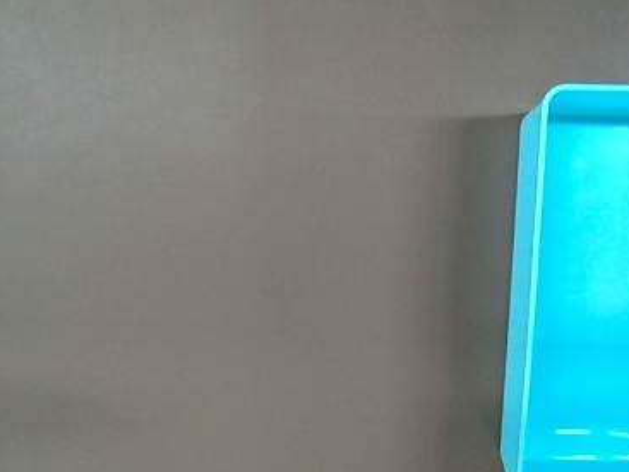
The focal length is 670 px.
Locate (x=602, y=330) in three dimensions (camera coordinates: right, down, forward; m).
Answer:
(0.247, 0.080, 0.548)

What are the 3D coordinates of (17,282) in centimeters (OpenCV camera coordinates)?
(-25.2, 4.1, 57.9)

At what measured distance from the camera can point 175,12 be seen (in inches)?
21.59

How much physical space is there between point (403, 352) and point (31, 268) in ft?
1.064

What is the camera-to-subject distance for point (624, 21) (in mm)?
524

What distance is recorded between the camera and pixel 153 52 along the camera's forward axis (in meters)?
0.552

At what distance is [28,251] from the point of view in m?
0.575

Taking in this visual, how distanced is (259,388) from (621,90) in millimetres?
367

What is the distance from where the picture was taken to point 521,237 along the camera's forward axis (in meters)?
0.513

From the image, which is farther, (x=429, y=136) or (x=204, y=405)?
(x=204, y=405)

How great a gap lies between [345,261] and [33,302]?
0.270 m

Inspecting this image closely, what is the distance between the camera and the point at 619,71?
0.528 meters

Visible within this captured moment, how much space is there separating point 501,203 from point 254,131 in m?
0.210

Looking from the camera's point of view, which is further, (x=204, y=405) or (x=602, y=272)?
(x=204, y=405)

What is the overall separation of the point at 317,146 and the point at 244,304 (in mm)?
146

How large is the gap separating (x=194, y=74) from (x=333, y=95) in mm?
112

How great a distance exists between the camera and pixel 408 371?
564 mm

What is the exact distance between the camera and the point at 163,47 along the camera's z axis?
0.551 meters

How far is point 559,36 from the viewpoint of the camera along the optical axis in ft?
1.736

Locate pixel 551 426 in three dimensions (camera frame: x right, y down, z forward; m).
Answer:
(0.208, 0.167, 0.558)
